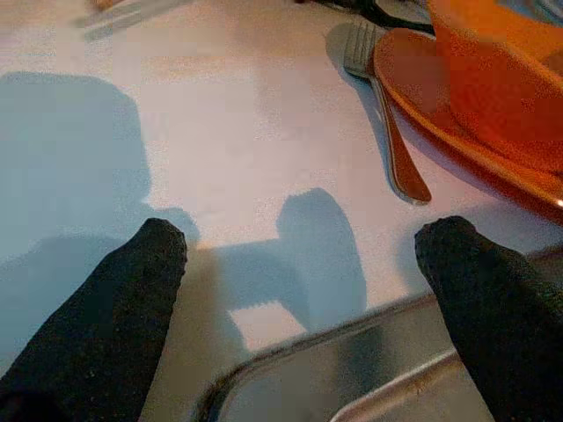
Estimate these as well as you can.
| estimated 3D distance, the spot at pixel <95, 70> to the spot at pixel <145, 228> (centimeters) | 13.4 |
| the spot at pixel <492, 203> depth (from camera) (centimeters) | 19.0 |
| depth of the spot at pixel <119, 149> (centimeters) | 14.7 |
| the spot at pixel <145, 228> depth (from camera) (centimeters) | 9.0 |
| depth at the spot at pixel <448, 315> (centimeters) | 8.6 |
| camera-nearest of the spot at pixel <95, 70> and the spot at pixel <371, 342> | spot at pixel <371, 342> |
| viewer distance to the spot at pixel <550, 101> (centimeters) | 15.7 |
